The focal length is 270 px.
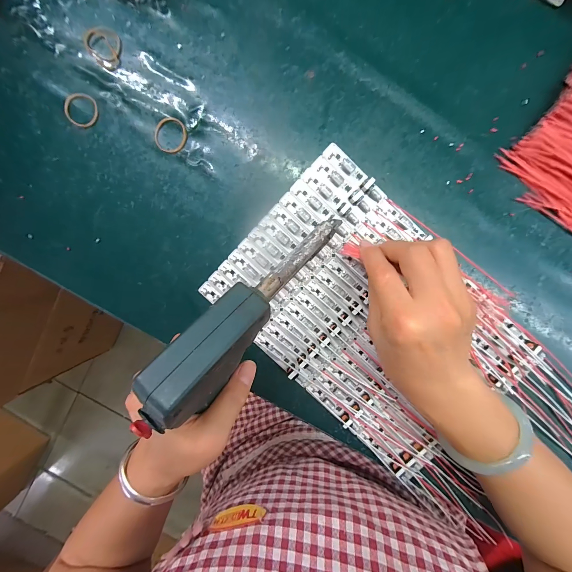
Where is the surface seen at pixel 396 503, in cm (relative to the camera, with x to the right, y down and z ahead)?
(8.8, 17.4, 21.2)

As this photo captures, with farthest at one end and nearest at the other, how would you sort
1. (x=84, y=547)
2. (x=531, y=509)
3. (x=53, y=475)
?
(x=53, y=475), (x=84, y=547), (x=531, y=509)

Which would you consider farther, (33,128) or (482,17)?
(33,128)

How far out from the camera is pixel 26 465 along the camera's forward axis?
3.403 ft

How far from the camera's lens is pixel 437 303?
0.566 ft

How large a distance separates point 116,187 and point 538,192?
0.404 m

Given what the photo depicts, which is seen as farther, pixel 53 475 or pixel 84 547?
pixel 53 475

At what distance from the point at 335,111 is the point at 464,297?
19.7 cm

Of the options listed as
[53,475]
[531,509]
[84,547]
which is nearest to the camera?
[531,509]

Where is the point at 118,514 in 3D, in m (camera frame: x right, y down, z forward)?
(-0.160, 0.219, 0.255)

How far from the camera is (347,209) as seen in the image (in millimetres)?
246

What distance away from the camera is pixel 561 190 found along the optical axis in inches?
9.60

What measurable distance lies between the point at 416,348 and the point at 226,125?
25.1cm

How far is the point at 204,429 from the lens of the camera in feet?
0.581

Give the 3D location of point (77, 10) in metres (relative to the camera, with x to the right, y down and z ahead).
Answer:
(-0.193, -0.254, 0.245)

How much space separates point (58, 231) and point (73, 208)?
2.9cm

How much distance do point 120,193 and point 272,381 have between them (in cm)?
24.5

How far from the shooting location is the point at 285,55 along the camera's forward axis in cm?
24.3

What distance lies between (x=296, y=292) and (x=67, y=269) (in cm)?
23.9

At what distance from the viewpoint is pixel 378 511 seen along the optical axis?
0.654ft

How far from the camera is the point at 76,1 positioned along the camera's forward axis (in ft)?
0.798

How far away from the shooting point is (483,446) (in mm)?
205

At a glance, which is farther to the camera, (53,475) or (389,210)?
(53,475)
